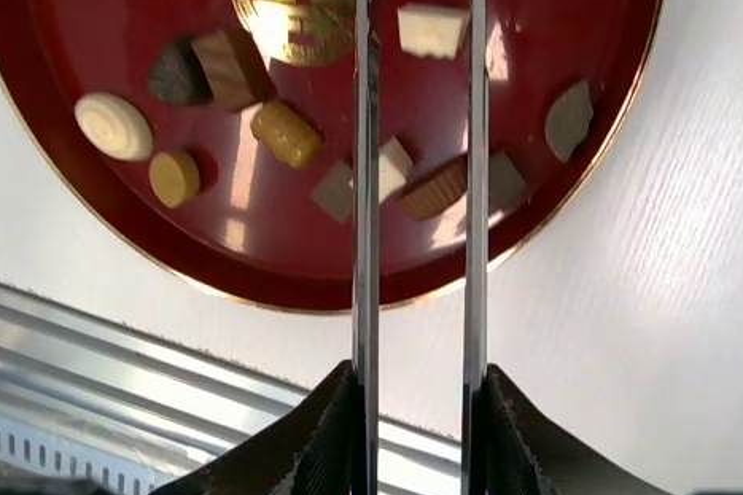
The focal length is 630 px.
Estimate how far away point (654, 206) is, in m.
0.288
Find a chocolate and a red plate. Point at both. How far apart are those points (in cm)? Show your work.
Chocolate: at (239, 78), depth ≈ 28.0 cm
Red plate: at (80, 18), depth ≈ 29.7 cm
Gap across the image ≈ 9.0 cm
Depth gap = 29.7 − 28.0 = 1.7 cm
Distance = √(gap across the image² + depth gap²) = √(9.0² + 1.7²) = 9.2 cm
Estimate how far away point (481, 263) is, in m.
0.134
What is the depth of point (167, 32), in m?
0.293
